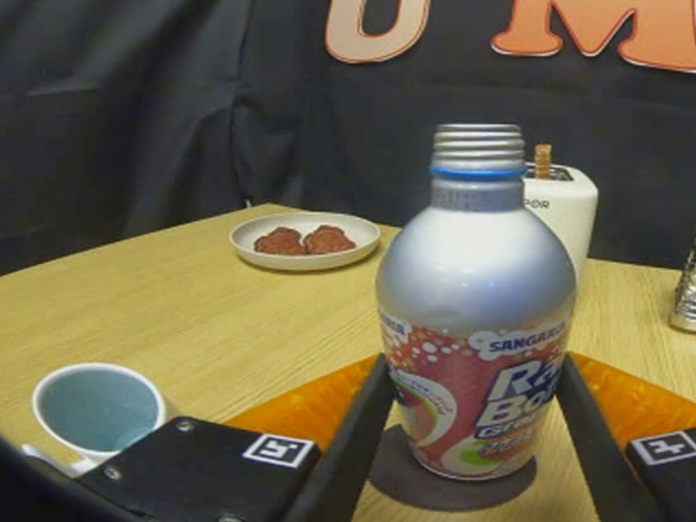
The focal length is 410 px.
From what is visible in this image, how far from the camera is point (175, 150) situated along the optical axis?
808mm

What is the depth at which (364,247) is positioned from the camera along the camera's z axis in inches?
20.91

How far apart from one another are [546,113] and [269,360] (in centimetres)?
57.5

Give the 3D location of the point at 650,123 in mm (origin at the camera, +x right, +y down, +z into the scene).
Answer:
(449, -240, 457)

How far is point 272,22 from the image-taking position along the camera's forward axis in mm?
749

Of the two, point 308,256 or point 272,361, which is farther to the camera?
point 308,256

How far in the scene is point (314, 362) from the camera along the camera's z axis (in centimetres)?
33.4

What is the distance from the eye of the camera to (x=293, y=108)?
823mm

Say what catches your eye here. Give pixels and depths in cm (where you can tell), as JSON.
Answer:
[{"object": "orange mat", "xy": [650, 404], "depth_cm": 8.7}, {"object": "wooden table", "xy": [180, 320], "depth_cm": 39.5}, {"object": "plate", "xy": [303, 242], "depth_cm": 57.9}, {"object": "dark round coaster", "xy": [453, 486]}, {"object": "white container", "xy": [566, 210], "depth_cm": 31.8}]

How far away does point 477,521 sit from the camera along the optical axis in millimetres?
168

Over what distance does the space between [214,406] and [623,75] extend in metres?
0.703

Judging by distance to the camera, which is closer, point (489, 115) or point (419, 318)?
point (419, 318)

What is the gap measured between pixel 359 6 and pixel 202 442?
33.74 inches

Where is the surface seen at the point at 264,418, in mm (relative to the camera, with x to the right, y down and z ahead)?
(-28, 54, 114)

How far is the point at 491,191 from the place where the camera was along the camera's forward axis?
101mm

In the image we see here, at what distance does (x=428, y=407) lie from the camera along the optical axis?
0.126 metres

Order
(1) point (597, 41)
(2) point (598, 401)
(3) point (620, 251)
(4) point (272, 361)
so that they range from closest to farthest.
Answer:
1. (2) point (598, 401)
2. (4) point (272, 361)
3. (1) point (597, 41)
4. (3) point (620, 251)

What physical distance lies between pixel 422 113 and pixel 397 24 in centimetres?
21.3
